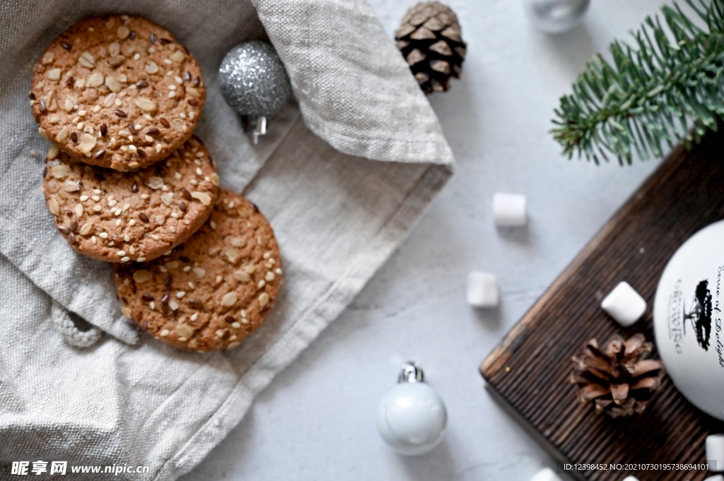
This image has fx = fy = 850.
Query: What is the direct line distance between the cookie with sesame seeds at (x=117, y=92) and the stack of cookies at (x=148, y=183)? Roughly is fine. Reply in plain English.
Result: Estimated: 0.04 m.
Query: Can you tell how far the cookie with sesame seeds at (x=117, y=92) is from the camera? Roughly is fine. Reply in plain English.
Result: The cookie with sesame seeds at (x=117, y=92) sits about 0.35 m away.
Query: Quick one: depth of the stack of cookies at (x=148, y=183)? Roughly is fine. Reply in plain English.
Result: 0.35 m, roughly.
